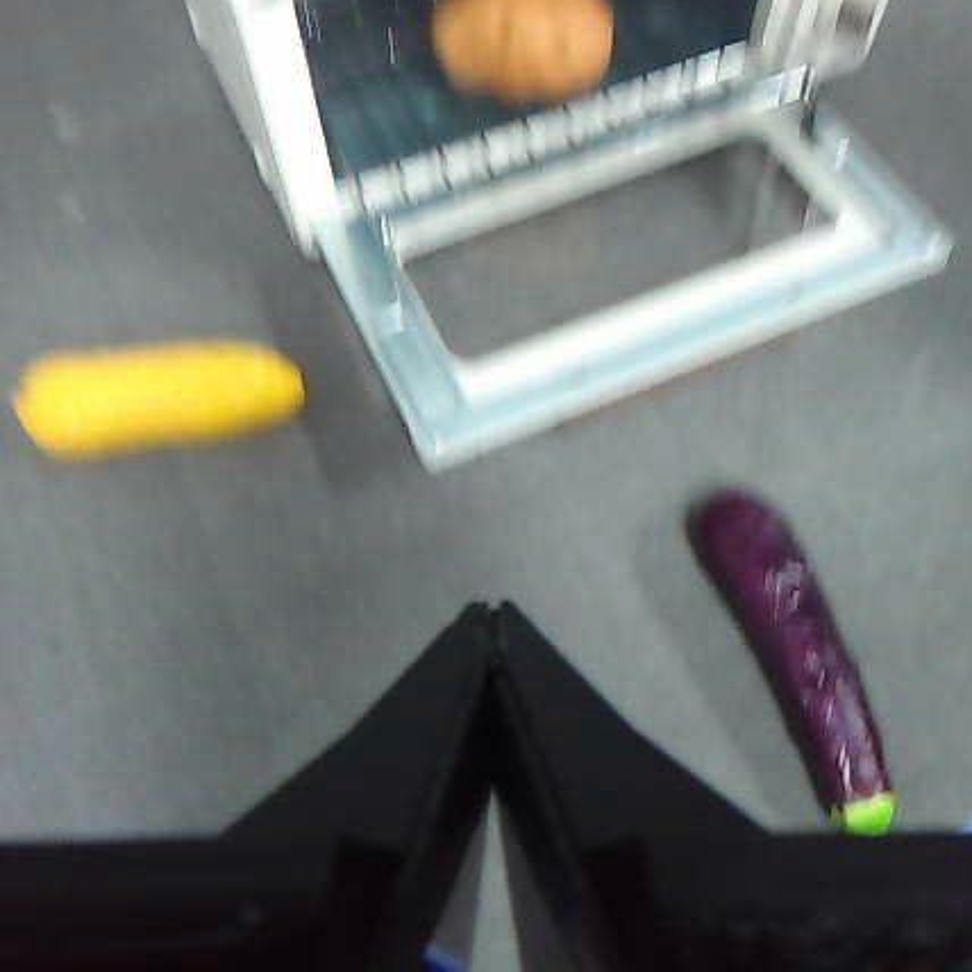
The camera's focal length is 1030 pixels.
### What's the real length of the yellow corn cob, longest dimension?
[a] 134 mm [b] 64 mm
[a] 134 mm

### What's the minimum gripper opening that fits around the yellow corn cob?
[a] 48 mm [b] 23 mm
[a] 48 mm

